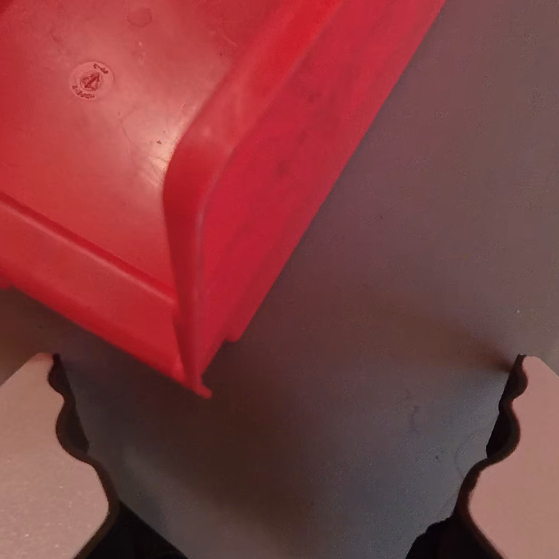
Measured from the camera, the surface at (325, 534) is 4.4 in away.
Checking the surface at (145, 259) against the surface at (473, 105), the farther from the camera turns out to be the surface at (473, 105).
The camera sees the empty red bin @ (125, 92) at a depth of 6.5 in.
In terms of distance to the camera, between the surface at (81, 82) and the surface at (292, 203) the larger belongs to the surface at (81, 82).
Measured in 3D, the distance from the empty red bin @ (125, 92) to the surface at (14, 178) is 1.9 in.
